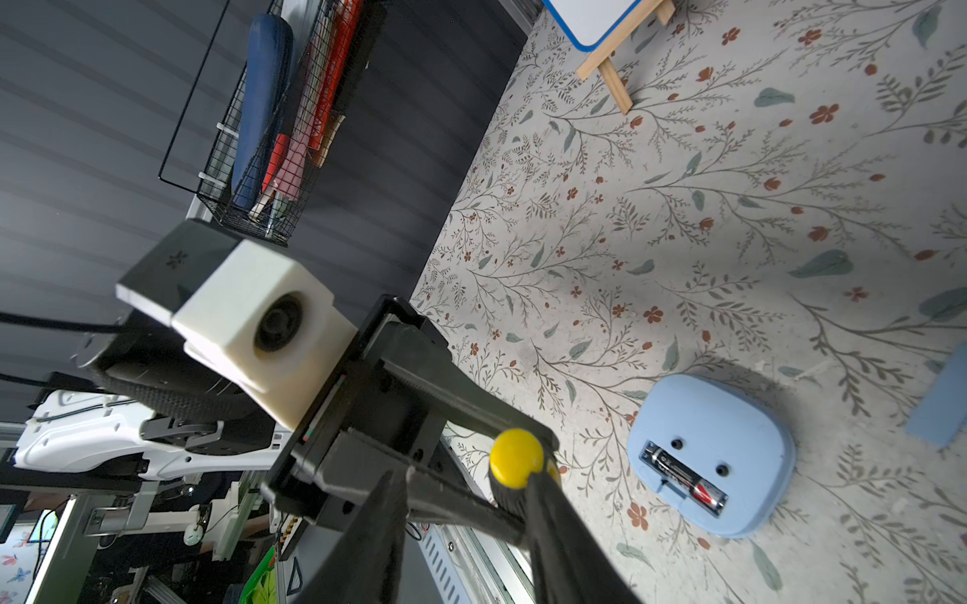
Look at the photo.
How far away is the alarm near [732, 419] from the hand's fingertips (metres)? 0.23
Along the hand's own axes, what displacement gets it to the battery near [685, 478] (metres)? 0.16 right, 0.14 down, 0.11 forward
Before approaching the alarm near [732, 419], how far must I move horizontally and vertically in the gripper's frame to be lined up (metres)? 0.18 right, 0.09 down
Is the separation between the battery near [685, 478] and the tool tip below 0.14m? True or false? false
